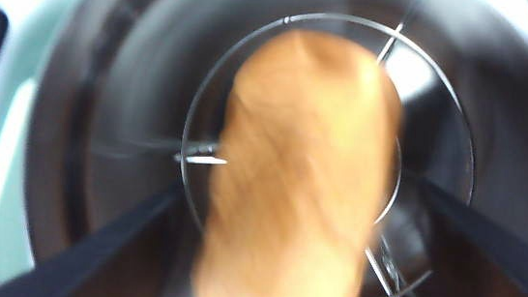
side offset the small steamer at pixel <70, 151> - Left 6.5cm
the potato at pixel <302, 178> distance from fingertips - 1.4cm
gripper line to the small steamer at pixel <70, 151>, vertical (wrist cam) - Up 1.2cm
